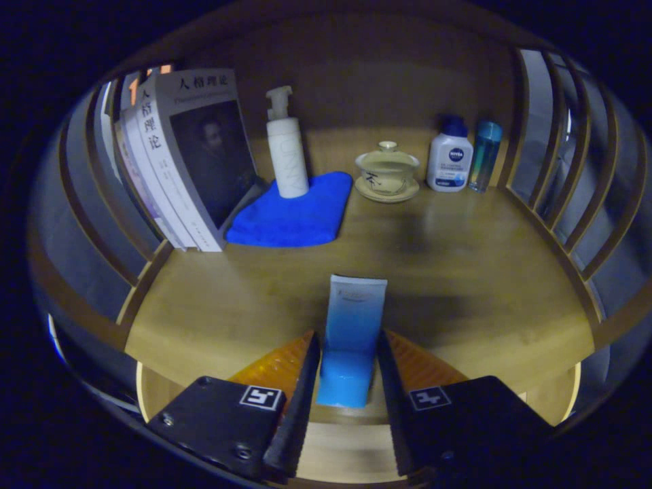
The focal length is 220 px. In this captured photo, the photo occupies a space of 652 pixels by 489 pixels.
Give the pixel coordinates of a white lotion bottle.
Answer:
(449,159)

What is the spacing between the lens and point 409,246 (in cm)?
21.2

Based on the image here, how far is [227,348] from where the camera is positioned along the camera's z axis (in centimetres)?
14.9

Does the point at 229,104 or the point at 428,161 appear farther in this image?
the point at 428,161

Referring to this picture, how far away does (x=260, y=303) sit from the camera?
0.602 ft

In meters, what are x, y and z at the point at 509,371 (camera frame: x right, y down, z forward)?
(0.133, 0.112, 0.088)

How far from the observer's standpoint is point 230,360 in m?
0.140

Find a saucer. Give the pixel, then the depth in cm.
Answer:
(388, 197), 26.0 cm

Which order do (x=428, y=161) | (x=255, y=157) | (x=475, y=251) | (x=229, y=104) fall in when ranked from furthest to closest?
(x=255, y=157) > (x=428, y=161) > (x=229, y=104) > (x=475, y=251)

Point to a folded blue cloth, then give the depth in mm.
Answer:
[293,214], 251 mm

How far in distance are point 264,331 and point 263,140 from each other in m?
0.295

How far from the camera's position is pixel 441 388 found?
0.178 ft

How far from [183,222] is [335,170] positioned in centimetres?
23.1

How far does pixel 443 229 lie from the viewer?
224mm

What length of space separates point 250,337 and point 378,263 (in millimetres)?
138

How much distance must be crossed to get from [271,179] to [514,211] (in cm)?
39.1

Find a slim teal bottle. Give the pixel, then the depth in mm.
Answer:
(485, 156), 239 mm

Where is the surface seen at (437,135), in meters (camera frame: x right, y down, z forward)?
(0.153, -0.183, 0.246)

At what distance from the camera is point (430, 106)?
214mm

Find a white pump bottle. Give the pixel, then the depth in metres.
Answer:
(286, 146), 0.257 metres

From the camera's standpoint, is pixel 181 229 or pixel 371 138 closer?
pixel 181 229

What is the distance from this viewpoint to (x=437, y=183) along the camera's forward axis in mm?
276

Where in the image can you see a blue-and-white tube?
(351, 326)
